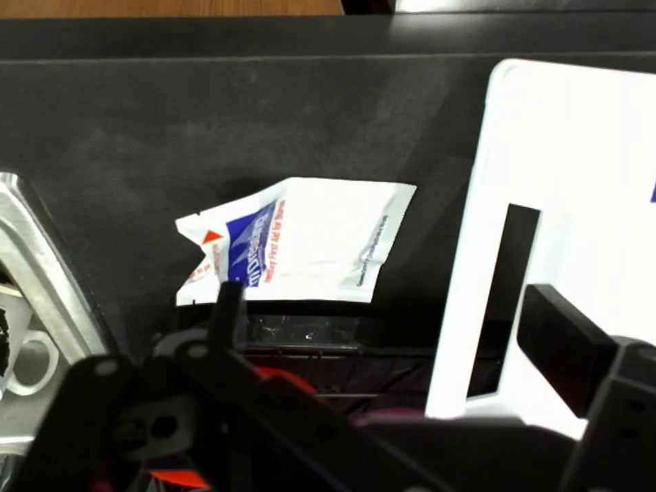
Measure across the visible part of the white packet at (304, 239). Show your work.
True span ~ 12.4 cm
Opposite edges: (194, 242), (394, 238)
Span in pixels = sqrt((394 - 194)**2 + (242 - 238)**2) = 200 px
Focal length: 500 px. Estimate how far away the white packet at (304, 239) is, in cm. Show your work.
Distance = focal length * true span / span in pixels = 500 * 12.4 / 200 = 31.0 cm
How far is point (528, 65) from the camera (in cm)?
20.4
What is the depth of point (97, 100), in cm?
23.3
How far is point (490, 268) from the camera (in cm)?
23.7
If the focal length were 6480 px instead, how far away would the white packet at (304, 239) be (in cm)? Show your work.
Distance = focal length * true span / span in pixels = 6480 * 12.4 / 200 = 401.8 cm
